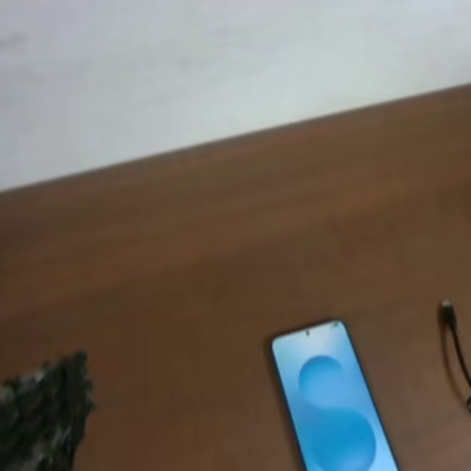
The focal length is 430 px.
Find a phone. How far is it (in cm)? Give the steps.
Pixel: (343, 442)
Edges: (291, 416), (369, 393)
Size in the image = √((369 − 291)² + (416 − 393)²) = 81 px
Actual size ≈ 7.2 cm
Depth = focal length × actual size ÷ size in the image = 430 × 7.2 ÷ 81 = 38.2 cm
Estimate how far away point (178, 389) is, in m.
0.382
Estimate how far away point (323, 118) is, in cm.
55.7
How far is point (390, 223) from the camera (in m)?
0.483
